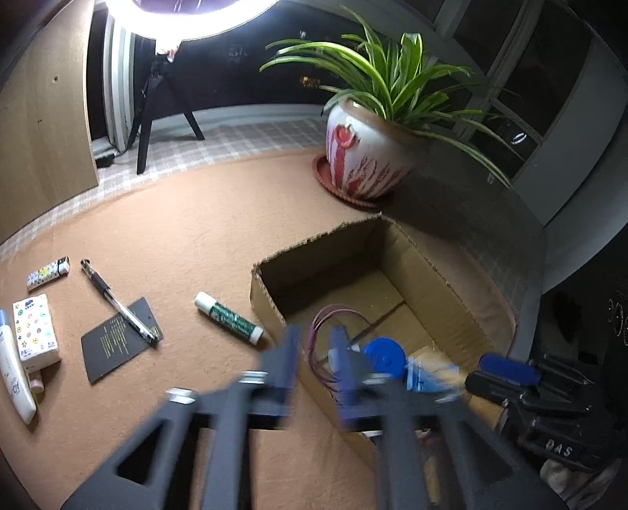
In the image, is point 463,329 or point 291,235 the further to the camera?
point 291,235

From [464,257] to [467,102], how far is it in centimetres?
131.1

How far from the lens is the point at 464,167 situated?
0.770 metres

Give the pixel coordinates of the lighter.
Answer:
(48, 273)

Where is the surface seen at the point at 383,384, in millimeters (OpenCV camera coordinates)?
(23, 40, 74)

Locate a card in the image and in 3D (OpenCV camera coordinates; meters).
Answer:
(118, 339), at (-0.189, 0.070, 0.166)

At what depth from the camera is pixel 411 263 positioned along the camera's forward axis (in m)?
0.261

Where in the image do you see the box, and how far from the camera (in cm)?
[377, 291], 27.5 cm

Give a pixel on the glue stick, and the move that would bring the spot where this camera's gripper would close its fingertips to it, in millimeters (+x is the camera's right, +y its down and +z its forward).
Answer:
[228, 319], offset (-78, 12, 73)

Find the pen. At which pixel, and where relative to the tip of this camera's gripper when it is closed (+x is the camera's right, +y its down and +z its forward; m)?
(118,303), offset (-0.197, 0.001, 0.048)

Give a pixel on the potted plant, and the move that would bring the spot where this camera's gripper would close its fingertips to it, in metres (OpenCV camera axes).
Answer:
(369, 157), offset (0.070, -0.176, 0.155)

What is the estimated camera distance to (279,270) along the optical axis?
0.694 feet

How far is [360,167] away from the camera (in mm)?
306

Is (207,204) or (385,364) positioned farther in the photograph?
(207,204)

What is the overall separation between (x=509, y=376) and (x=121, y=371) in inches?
13.39

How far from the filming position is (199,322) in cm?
20.6

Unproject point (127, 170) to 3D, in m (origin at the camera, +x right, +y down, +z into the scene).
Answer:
(-0.317, -0.163, 0.289)

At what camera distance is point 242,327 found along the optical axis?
0.664ft

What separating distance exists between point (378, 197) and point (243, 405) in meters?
0.373

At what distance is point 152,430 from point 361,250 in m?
0.279

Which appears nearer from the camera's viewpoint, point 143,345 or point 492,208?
point 143,345

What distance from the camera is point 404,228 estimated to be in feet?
1.225

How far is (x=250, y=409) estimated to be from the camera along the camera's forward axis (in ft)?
0.216
